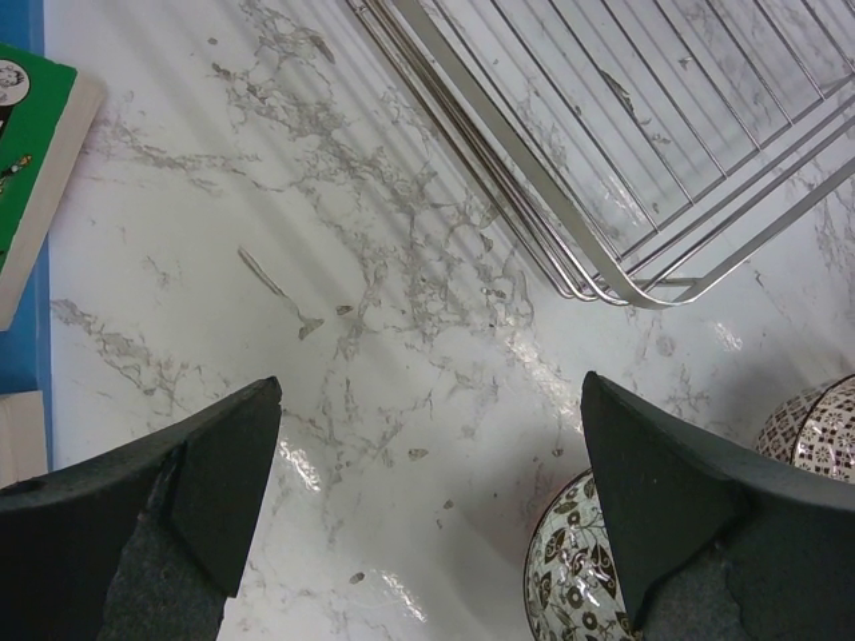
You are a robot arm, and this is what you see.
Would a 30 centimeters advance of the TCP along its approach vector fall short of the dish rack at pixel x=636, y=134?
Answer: No.
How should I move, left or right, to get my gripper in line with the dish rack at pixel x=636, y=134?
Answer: Right.
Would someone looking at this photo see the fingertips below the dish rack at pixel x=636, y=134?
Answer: Yes.
